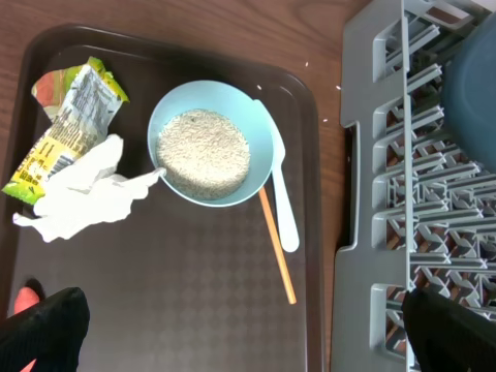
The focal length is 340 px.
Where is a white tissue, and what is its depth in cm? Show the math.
Location: (88, 197)
Edge pixels: (63, 170), (114, 221)
Size in the image = sqrt((114 - 63)^2 + (221 - 170)^2) = 72 px
Real size: about 5.9 cm
Distance = focal length * real size / size in the image = 340 * 5.9 / 72 = 27.9 cm
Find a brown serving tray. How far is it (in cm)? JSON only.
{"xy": [174, 268], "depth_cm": 31.6}
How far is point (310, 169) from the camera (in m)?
0.39
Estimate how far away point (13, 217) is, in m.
0.26
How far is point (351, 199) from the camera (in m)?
0.38
